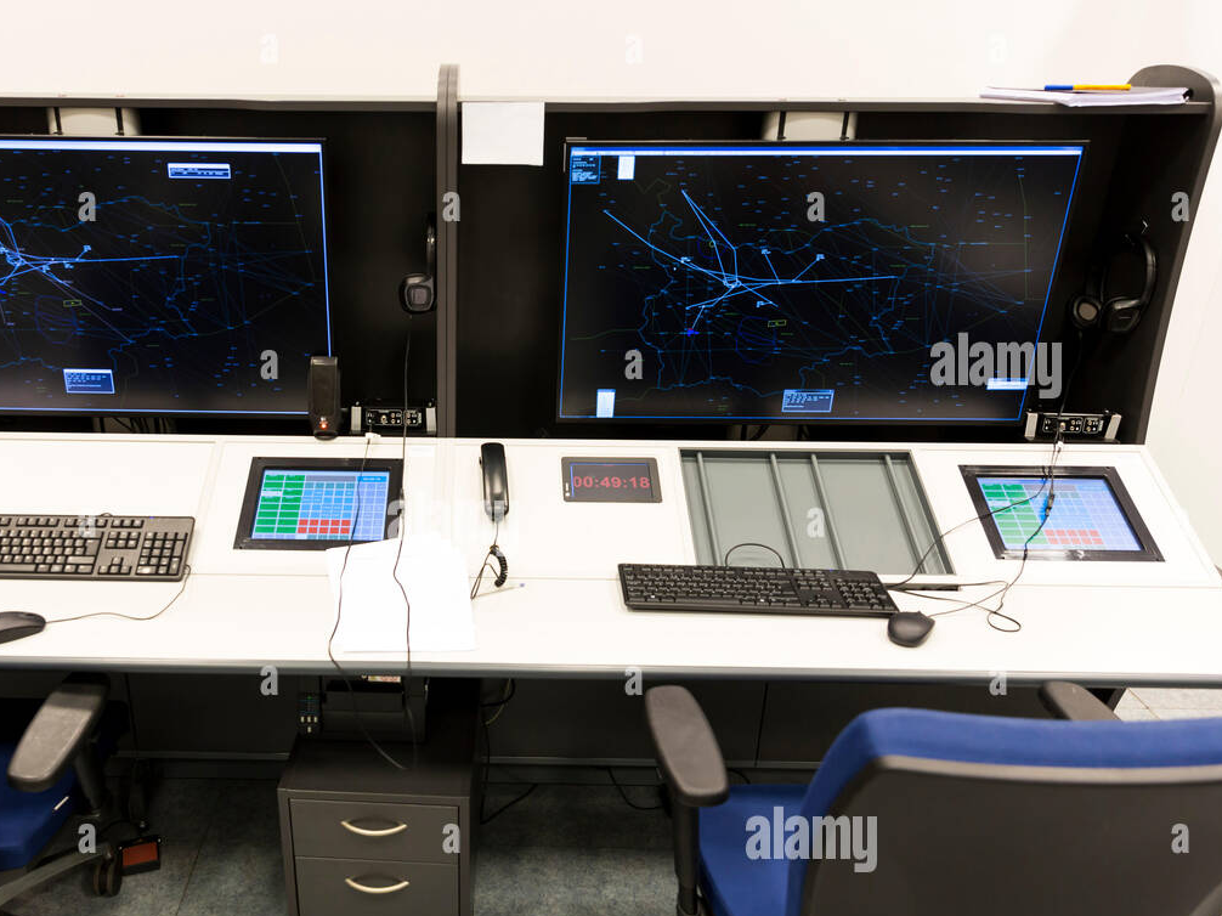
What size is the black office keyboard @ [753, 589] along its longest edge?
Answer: 0.45m end to end.
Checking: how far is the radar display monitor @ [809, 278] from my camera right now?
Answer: 2.22m.
